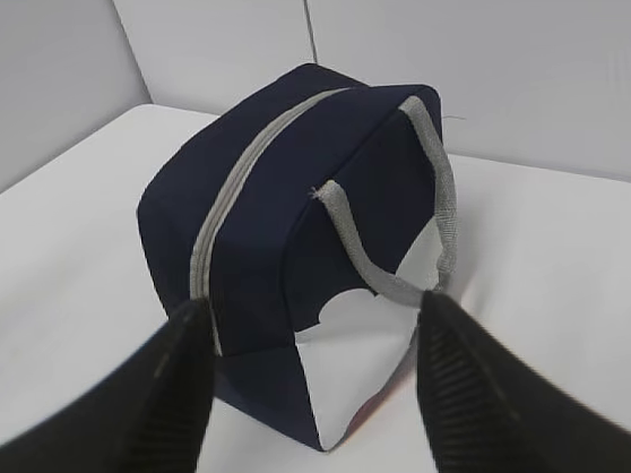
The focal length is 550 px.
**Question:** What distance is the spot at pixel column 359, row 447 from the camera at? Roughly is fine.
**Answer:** 0.42 m.

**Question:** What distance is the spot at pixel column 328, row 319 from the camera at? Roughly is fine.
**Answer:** 0.37 m.

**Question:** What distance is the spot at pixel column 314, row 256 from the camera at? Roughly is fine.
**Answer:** 0.33 m.

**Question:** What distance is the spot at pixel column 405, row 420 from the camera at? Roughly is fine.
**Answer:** 0.42 m.

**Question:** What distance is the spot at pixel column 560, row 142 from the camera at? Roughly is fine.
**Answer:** 0.60 m.

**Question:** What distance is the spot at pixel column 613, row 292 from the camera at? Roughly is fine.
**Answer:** 0.47 m.

